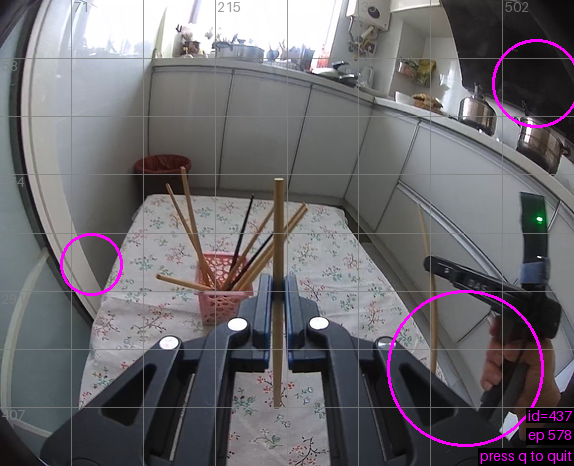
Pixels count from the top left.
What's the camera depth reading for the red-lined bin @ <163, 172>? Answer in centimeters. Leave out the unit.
76
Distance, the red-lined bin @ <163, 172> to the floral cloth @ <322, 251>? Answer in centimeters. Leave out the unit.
66
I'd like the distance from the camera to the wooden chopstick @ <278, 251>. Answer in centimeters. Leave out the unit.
12
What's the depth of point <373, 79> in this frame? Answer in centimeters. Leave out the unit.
135
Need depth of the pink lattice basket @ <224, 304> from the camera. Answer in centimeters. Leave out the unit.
29
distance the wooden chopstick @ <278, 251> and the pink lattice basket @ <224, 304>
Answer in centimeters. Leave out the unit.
20
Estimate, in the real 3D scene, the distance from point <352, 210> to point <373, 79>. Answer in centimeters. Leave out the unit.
110
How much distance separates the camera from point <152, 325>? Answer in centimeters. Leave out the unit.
28
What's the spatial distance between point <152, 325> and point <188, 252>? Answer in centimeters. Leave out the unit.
18
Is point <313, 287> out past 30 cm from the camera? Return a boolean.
True
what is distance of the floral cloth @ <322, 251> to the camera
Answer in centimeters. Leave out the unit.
53
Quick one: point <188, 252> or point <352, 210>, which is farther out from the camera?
point <352, 210>
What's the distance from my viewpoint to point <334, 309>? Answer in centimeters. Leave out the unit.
39
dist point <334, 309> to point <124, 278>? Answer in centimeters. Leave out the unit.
40
